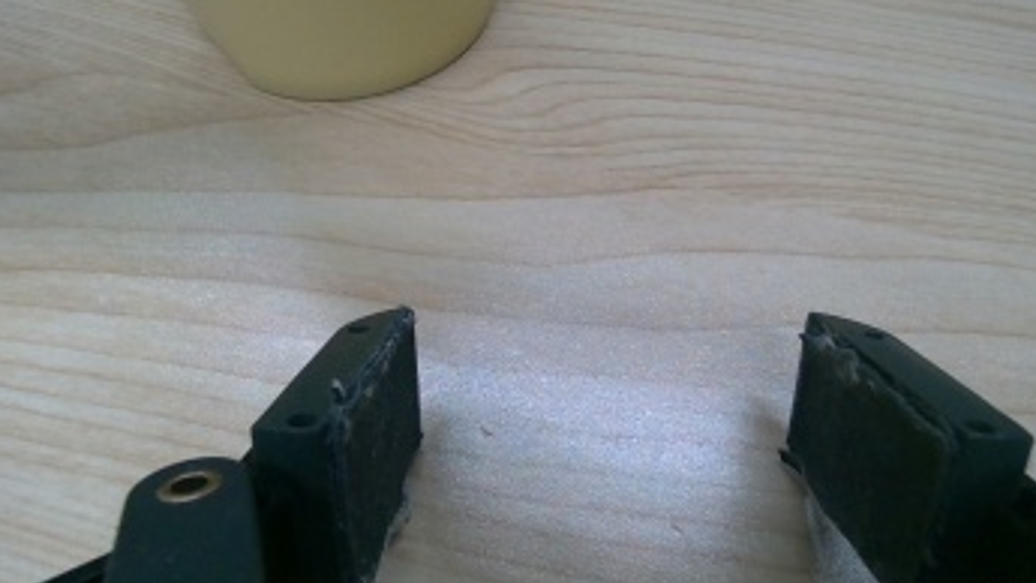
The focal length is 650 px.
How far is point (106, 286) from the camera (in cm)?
12.0
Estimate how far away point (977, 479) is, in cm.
6.5
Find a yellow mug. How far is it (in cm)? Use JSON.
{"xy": [328, 37], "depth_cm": 12.8}
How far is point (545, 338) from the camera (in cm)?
11.6
